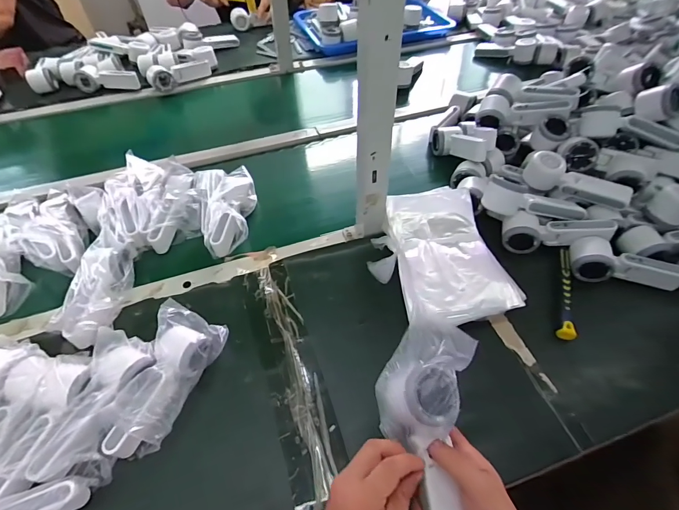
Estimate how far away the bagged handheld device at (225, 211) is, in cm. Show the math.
Endpoints: (220, 169), (220, 258)
Real size ≈ 16.3 cm
Apparent size = 258 - 169 = 89 px
Focal length ≈ 370 px
Depth = focal length * real size / apparent size = 370 * 16.3 / 89 = 67.8 cm
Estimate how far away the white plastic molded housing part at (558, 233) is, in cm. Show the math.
Endpoints: (501, 229), (617, 229)
Real size ≈ 19.0 cm
Apparent size = 617 - 501 = 116 px
Depth = focal length * real size / apparent size = 370 * 19.0 / 116 = 60.6 cm
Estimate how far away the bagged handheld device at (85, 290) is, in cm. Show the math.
Endpoints: (121, 244), (71, 343)
Real size ≈ 17.2 cm
Apparent size = sqrt((121 - 71)^2 + (343 - 244)^2) = 111 px
Depth = focal length * real size / apparent size = 370 * 17.2 / 111 = 57.3 cm
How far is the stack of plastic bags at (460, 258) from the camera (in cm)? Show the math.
Endpoints: (435, 189), (470, 322)
Real size ≈ 21.8 cm
Apparent size = sqrt((470 - 435)^2 + (322 - 189)^2) = 138 px
Depth = focal length * real size / apparent size = 370 * 21.8 / 138 = 58.4 cm
